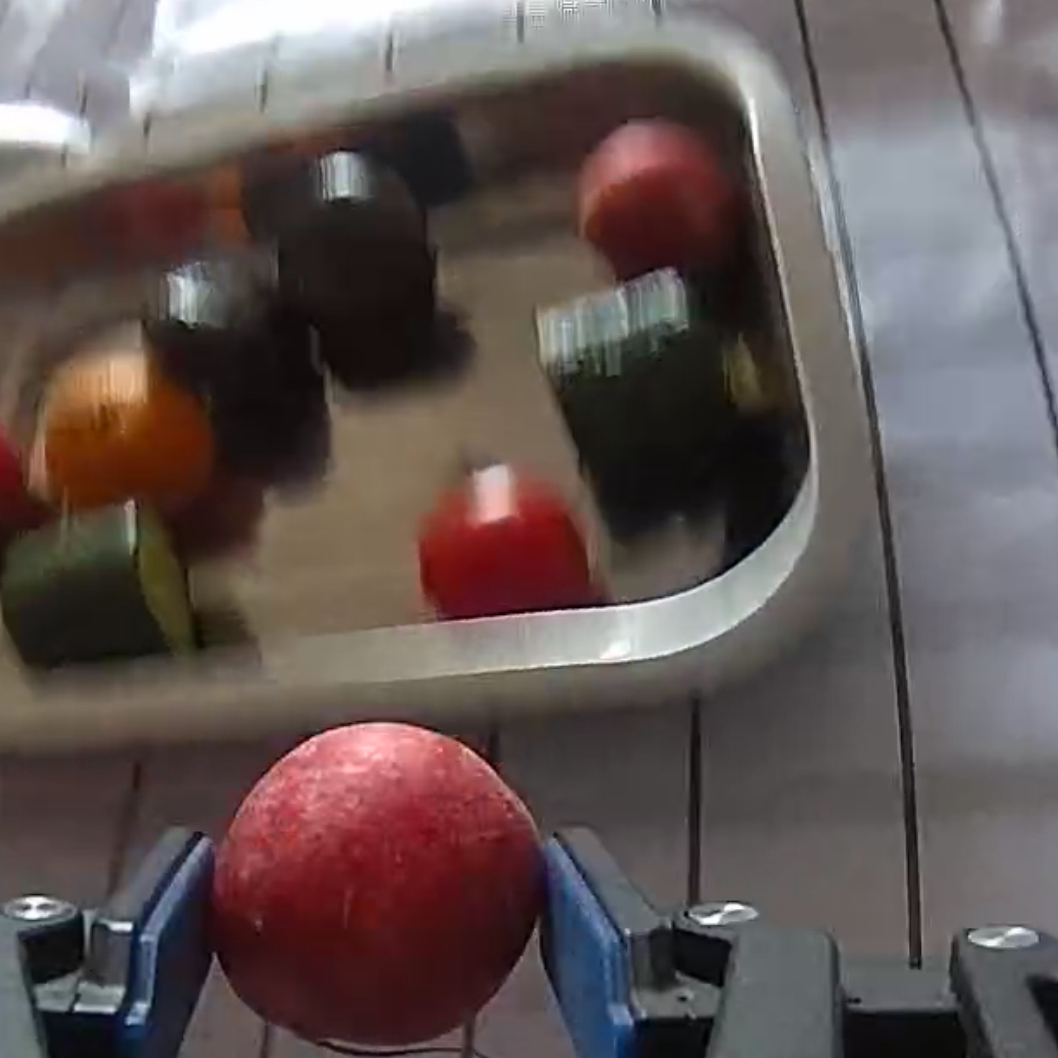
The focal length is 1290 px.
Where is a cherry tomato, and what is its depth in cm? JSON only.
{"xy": [500, 550], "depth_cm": 24.7}
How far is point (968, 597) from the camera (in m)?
0.237
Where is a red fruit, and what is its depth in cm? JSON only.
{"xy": [374, 908], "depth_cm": 11.8}
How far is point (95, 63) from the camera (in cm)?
44.5
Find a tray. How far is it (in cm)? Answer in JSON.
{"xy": [538, 97], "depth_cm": 31.7}
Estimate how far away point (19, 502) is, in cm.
32.0
